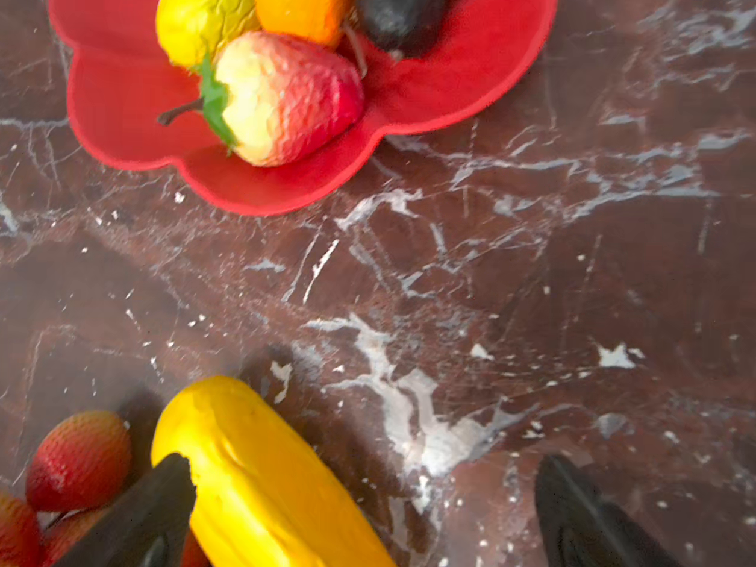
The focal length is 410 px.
Getting the red fruit bowl located at 502,18 to the strawberry located at 285,97 means moving it which way on screen, right or left?
A. right
B. left
Answer: B. left
Is it true that advancing the gripper 20 cm would make its fingertips overshoot the red fruit bowl located at 502,18?
A. Yes
B. No
Answer: A. Yes
